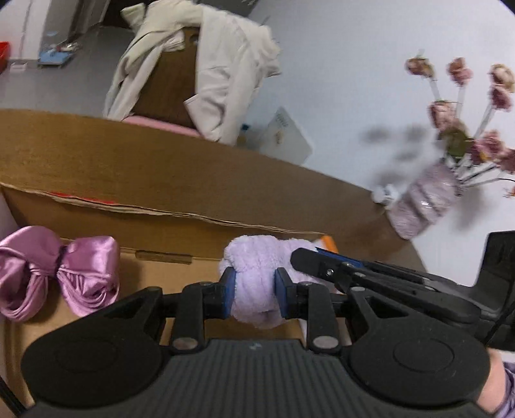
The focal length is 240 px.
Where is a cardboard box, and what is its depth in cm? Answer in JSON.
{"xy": [167, 257], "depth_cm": 22.2}
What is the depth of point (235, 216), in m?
0.31
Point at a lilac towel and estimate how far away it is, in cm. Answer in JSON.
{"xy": [257, 283], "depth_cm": 13.9}
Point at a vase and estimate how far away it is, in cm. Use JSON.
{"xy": [422, 205], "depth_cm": 52.0}
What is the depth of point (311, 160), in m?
1.07
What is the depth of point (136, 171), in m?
0.27
